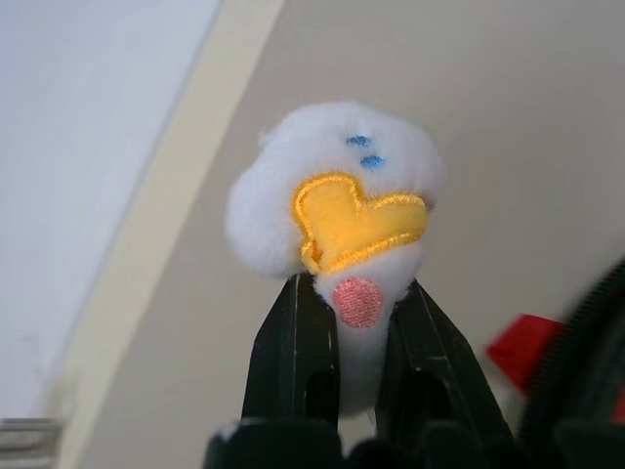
* **depth to the point at (596,310):** 0.116 m
* **d(the point at (362,256), the point at (309,353)):** 0.020 m
* **the point at (309,353) depth (from camera):** 0.061 m
* **the point at (362,256) depth value:** 0.071 m
* **point-to-point distance the small white plush duck @ (337,191)–the point at (286,206):** 0.011 m
* **the point at (286,206) depth:** 0.080 m
* **closer to viewer the point at (612,386) vs the small white plush duck @ (337,191):** the small white plush duck @ (337,191)
